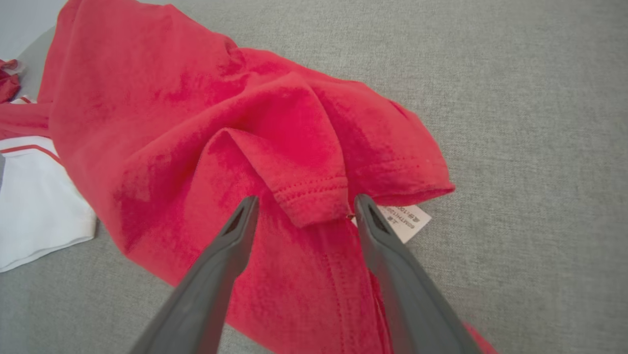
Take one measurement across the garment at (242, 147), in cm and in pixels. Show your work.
Actual span ≈ 16.7 cm
Edges: (165, 280), (293, 62)
Apparent span = √((293 - 165)² + (280 - 62)²) = 253 px
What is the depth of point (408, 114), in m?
0.126
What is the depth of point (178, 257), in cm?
14.0
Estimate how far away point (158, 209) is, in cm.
14.2
